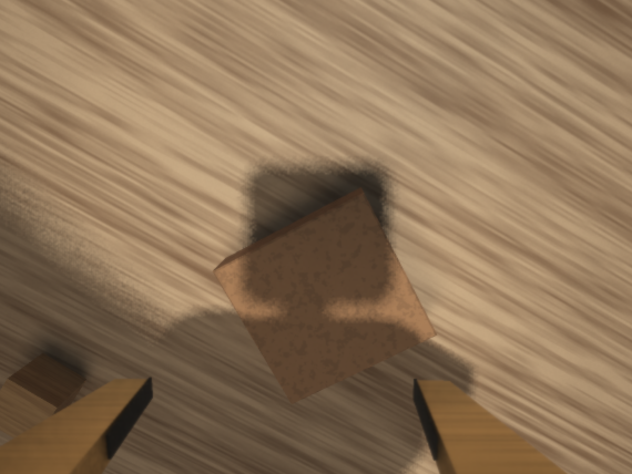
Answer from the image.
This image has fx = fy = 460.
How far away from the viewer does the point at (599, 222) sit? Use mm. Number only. 195
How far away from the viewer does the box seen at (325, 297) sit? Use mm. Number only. 183
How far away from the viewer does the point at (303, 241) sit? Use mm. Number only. 179
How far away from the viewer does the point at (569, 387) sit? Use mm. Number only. 211
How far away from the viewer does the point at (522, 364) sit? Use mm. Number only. 210
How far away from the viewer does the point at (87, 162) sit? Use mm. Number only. 199
